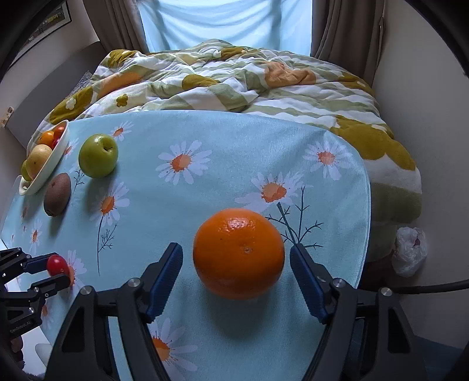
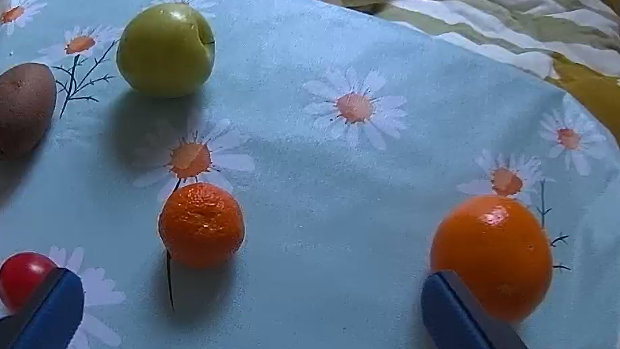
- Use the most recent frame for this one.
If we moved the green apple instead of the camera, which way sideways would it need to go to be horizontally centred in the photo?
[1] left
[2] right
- [2] right
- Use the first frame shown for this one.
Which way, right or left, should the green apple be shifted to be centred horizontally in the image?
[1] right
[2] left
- [1] right
